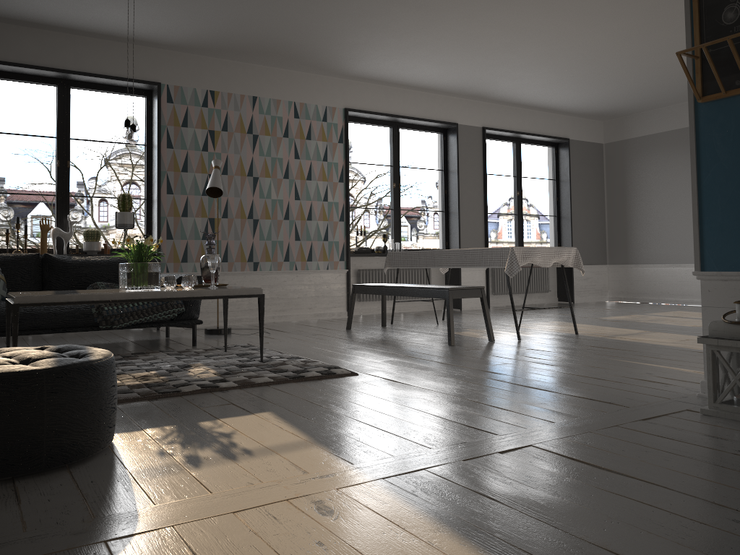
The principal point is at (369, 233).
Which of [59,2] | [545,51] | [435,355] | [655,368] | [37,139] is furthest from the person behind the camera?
[37,139]

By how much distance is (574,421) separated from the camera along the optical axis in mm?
2595

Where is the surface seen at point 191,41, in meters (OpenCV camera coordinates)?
(-1.86, -2.00, 6.66)

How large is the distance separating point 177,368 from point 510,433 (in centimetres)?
235

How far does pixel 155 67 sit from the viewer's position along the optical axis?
6.83 metres

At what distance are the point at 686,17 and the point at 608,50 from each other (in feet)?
14.0

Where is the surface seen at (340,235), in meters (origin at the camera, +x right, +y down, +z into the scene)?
(-0.37, 0.03, 7.93)

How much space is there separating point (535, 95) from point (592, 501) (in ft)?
25.9

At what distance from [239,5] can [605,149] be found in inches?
280

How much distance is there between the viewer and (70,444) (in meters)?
2.07

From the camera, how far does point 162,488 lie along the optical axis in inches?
74.1

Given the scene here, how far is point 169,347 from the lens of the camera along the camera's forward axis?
5.22 m

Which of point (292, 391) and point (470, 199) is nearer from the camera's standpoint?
point (292, 391)

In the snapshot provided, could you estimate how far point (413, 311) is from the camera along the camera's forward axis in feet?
28.8

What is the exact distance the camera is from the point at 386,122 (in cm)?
863

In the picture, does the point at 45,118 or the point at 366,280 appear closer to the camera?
the point at 366,280

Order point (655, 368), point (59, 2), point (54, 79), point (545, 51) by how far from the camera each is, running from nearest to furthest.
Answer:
point (655, 368), point (59, 2), point (54, 79), point (545, 51)

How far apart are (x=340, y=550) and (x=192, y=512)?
461 mm

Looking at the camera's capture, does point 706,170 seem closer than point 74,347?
No

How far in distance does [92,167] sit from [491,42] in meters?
33.1

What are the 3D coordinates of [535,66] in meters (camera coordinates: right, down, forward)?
(1.98, -2.01, 7.68)

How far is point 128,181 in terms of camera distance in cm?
3630

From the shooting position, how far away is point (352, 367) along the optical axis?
4.07 m
